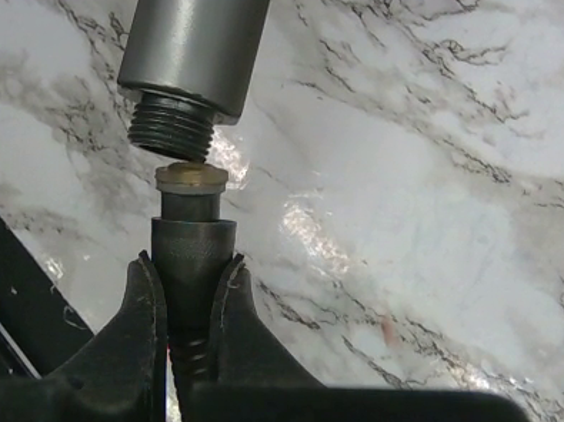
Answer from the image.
> Distance of point (x=449, y=369) from the lens?
Close to 0.227m.
> What distance separates point (x=186, y=307) from the camera?
Close to 0.113m.
> Range to point (x=309, y=196)?
It's 0.245m away.
> Verify: point (x=57, y=99) has smaller depth from the camera than point (x=294, y=361). Write 1 for yes and 0 for no.
0
> At what distance from the camera does point (x=379, y=351) appear?
Estimated at 0.229m.
> What's the length of the vector from point (x=186, y=307) to point (x=57, y=99)?
roughly 0.184m
> What's the spatial distance between point (x=423, y=331) and point (x=294, y=361)?
Just about 0.155m.
> Can you tell if point (x=423, y=331) is more than 0.4m away from the camera? Write 1 for yes and 0 for no.
0
